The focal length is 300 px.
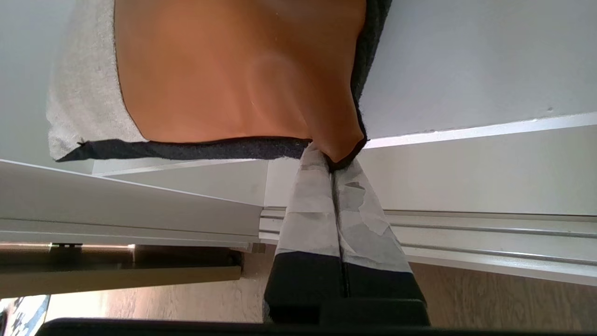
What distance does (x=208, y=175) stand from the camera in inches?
29.29

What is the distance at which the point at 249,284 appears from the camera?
37.12 inches

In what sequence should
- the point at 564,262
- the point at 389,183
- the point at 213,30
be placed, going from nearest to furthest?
1. the point at 213,30
2. the point at 564,262
3. the point at 389,183

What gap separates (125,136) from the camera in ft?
0.89

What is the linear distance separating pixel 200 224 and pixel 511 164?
653 millimetres

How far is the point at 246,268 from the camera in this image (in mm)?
951

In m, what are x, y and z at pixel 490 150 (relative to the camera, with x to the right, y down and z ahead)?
(0.326, -0.032, 0.518)

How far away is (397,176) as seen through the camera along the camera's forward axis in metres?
0.62

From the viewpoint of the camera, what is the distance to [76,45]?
0.25 meters

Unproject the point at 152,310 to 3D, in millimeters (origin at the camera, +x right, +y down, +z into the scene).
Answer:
(-668, 630, 1331)

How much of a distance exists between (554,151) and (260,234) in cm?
67.2

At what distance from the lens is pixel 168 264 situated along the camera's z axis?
830mm

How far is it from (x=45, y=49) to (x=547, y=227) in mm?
848

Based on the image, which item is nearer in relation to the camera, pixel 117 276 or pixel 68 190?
pixel 68 190

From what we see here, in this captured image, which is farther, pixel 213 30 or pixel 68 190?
pixel 68 190

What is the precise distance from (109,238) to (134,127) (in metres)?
0.42

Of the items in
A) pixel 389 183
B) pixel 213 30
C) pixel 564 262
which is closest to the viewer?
pixel 213 30

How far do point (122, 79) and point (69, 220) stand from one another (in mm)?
430

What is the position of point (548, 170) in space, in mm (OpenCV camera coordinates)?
(380, 2, 461)

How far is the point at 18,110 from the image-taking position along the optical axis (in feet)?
1.53

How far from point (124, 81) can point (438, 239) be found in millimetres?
543

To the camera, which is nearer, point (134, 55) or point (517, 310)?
point (134, 55)

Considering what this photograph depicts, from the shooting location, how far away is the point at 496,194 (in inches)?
19.82
